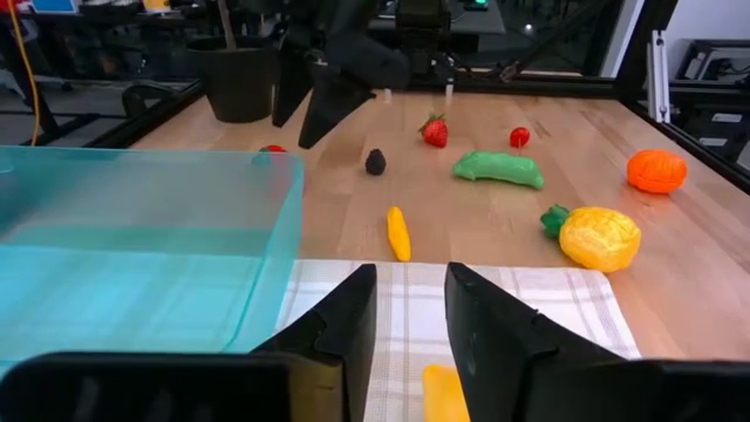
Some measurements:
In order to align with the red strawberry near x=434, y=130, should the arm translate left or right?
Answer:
Right.
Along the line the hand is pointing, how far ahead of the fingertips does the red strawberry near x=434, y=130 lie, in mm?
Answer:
392 mm.
